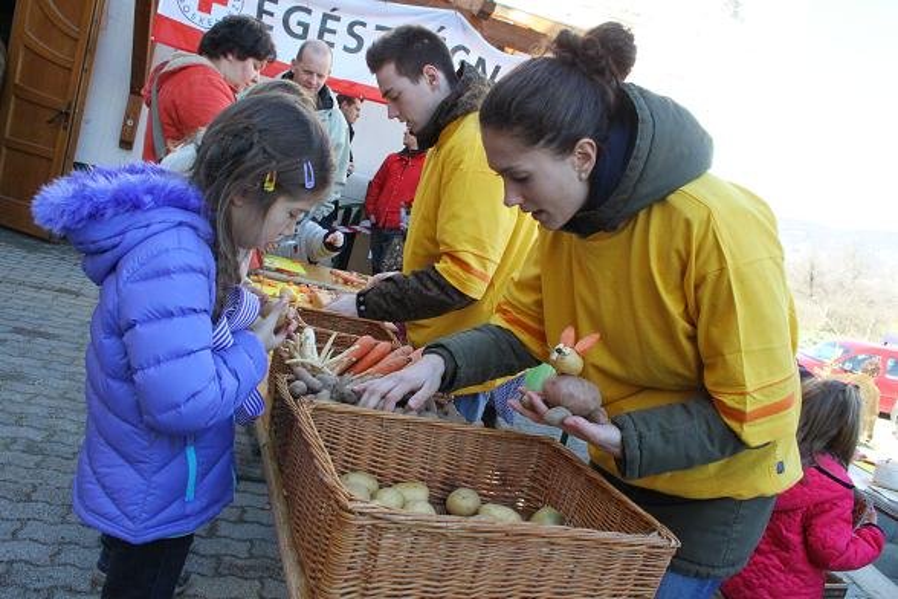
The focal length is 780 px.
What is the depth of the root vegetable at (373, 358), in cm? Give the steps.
Edges: (353, 374), (390, 342)
Actual size ~ 15.2 cm
Apparent size = sqrt((390 - 353)**2 + (374 - 342)**2) = 49 px
Depth = focal length * actual size / apparent size = 780 * 15.2 / 49 = 242.0 cm
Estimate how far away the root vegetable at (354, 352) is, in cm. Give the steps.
Edges: (329, 371), (373, 337)
Actual size ~ 16.8 cm
Apparent size = sqrt((373 - 329)**2 + (371 - 337)**2) = 56 px
Depth = focal length * actual size / apparent size = 780 * 16.8 / 56 = 234.0 cm
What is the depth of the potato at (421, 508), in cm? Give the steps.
Edges: (402, 508), (436, 512)
Actual size ~ 7.0 cm
Apparent size = sqrt((436 - 402)**2 + (512 - 508)**2) = 34 px
Depth = focal length * actual size / apparent size = 780 * 7.0 / 34 = 160.6 cm
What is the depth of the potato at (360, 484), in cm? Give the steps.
Edges: (341, 477), (379, 487)
Actual size ~ 8.6 cm
Apparent size = sqrt((379 - 341)**2 + (487 - 477)**2) = 39 px
Depth = focal length * actual size / apparent size = 780 * 8.6 / 39 = 172.0 cm
